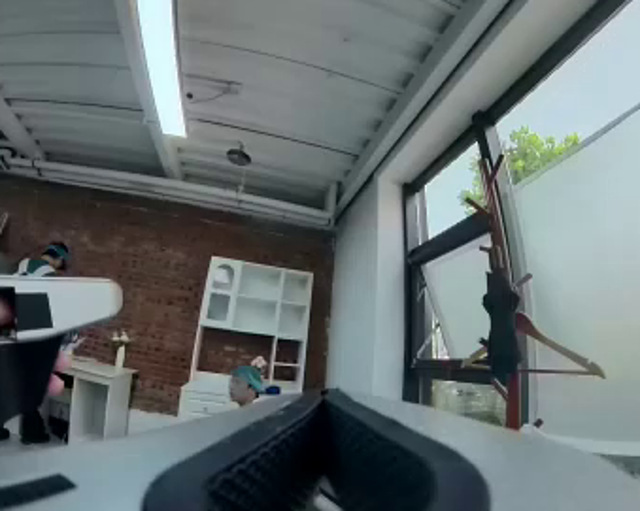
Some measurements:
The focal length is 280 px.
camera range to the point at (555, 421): 88 centimetres
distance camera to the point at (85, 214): 252 centimetres
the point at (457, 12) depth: 117 centimetres
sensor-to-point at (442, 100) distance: 148 centimetres
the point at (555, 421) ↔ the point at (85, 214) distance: 399 centimetres
